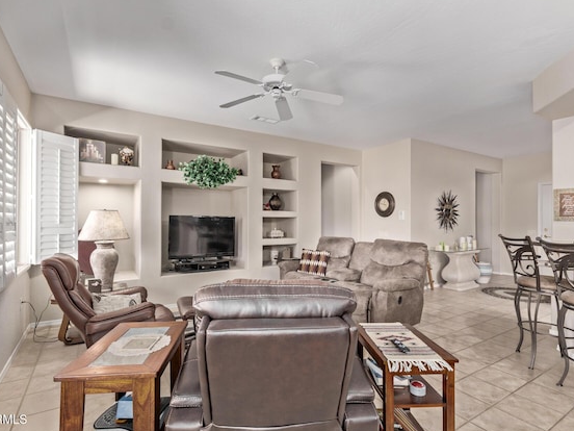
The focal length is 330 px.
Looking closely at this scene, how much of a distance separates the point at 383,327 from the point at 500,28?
7.70ft

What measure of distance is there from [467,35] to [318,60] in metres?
1.18

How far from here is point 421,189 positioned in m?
5.83

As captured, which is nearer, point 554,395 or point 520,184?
point 554,395

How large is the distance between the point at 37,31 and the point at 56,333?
9.67 feet

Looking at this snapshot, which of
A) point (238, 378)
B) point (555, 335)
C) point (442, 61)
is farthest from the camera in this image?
point (555, 335)

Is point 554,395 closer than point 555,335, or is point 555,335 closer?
point 554,395

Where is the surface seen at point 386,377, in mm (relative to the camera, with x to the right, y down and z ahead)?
(444, 724, 1457)

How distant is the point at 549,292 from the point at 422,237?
3.19m

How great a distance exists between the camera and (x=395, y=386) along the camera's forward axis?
1659 mm

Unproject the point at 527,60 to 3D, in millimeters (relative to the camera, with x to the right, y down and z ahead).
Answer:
(2156, -1383, 2934)

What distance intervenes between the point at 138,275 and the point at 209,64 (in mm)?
2827

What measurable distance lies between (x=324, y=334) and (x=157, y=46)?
2.67 meters

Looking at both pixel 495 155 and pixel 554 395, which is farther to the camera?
pixel 495 155

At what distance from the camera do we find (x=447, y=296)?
535 centimetres

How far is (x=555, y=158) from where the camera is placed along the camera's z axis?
3.60m

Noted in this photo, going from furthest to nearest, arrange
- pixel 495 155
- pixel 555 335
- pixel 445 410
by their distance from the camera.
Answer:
pixel 495 155 > pixel 555 335 > pixel 445 410

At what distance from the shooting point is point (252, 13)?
226cm

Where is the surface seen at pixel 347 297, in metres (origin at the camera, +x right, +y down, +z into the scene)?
(0.23, 0.31, 1.26)

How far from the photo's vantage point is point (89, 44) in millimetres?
2679

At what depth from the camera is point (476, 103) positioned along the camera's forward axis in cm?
396

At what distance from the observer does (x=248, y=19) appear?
7.64 feet

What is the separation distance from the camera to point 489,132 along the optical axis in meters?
5.24
